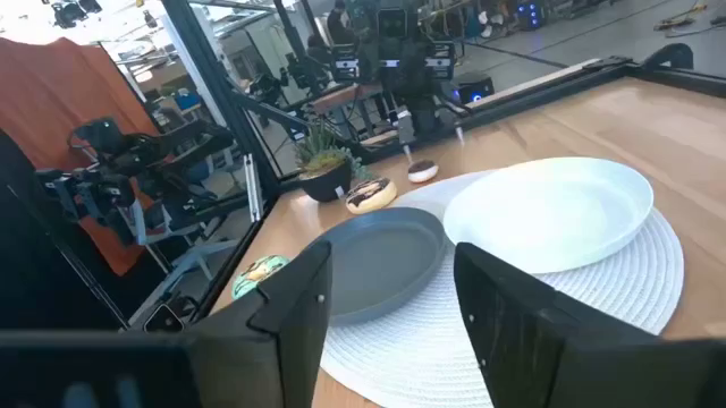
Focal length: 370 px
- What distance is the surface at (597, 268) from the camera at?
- It's roughly 30 cm from the lens.
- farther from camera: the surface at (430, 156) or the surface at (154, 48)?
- The surface at (154, 48) is the more distant one.
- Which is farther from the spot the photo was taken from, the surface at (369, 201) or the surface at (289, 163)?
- The surface at (289, 163) is the farther one.
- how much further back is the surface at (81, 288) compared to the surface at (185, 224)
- That's about 129 cm.
